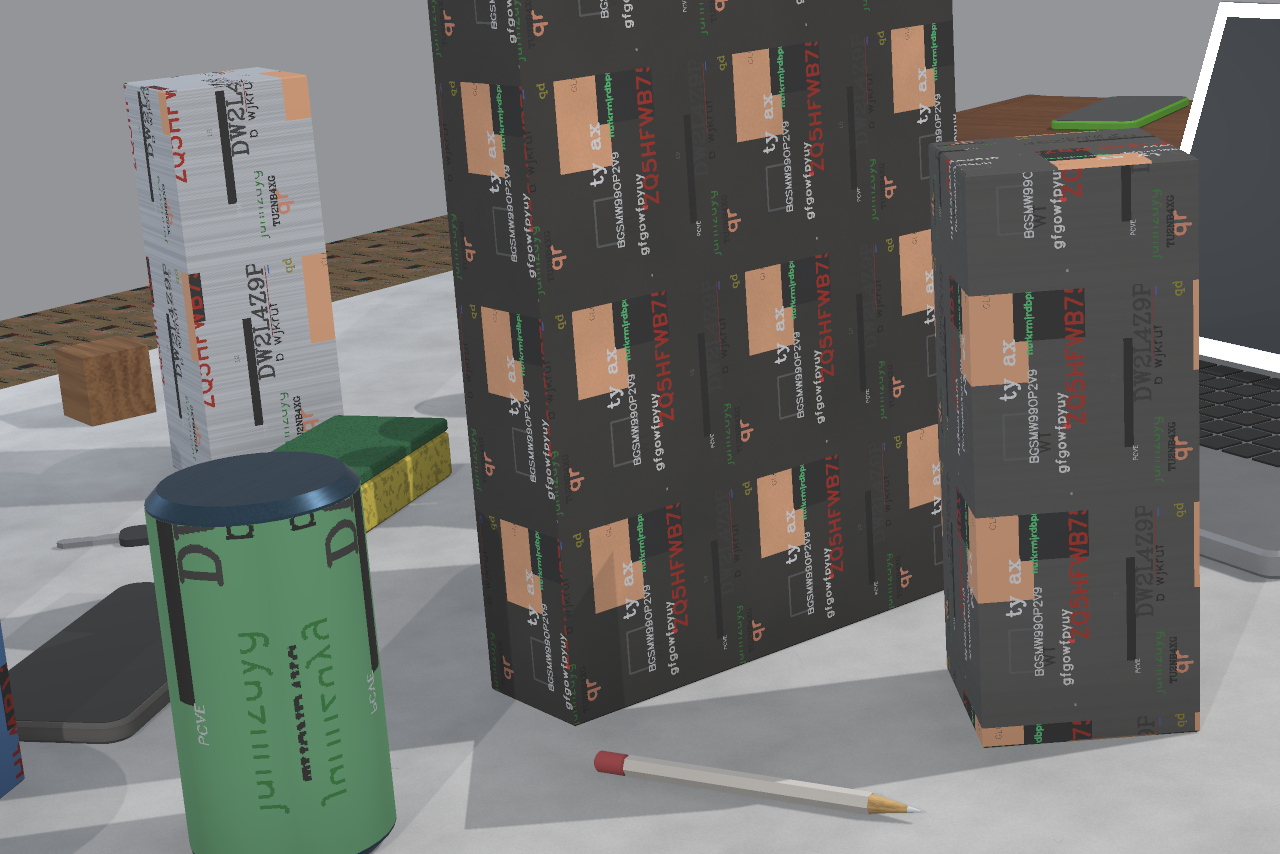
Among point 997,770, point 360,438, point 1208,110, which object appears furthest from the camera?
point 1208,110

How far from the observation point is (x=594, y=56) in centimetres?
73.7

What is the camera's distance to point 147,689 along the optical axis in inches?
32.41

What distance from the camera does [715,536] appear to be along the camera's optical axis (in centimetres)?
80.7

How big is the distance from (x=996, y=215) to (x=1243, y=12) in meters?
0.579

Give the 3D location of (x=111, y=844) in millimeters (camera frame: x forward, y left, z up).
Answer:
(714, 172, -136)

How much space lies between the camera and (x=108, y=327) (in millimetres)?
5772

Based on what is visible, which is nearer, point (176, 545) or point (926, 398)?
point (176, 545)

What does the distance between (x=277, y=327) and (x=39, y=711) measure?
1.070ft

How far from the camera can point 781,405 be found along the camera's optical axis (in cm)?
81.7

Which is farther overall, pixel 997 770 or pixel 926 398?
pixel 926 398

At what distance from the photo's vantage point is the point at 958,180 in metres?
0.700

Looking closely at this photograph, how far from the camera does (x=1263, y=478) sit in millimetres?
966

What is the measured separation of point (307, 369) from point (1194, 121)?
509mm

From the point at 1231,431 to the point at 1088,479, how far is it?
1.143 ft

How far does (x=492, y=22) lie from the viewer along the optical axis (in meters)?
0.726

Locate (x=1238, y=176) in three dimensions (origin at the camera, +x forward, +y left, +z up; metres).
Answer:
(1.184, -0.323, 0.135)
